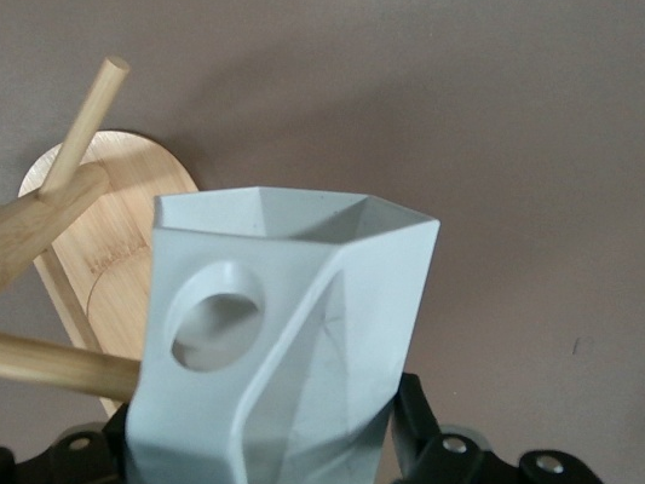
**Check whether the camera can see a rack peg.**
yes

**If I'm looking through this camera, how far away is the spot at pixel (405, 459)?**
0.135 m

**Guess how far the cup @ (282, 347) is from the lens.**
0.116 m

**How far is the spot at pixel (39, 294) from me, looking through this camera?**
0.355 m

